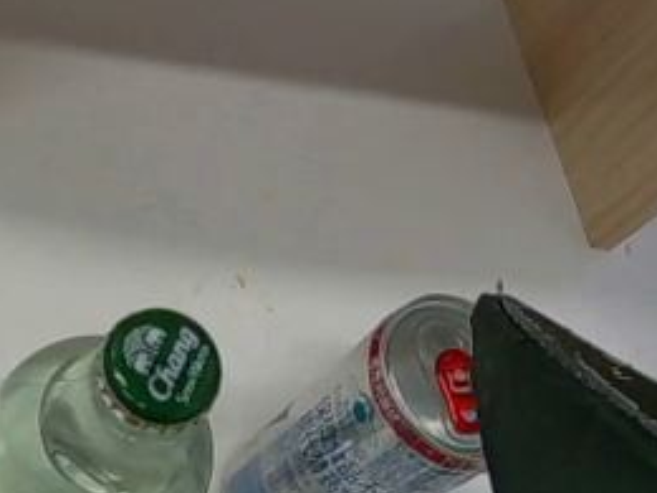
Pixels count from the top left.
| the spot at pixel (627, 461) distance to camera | 9 cm |
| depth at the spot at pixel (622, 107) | 54 cm |
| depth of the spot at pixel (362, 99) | 53 cm |
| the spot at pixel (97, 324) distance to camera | 39 cm |
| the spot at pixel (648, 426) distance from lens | 10 cm |
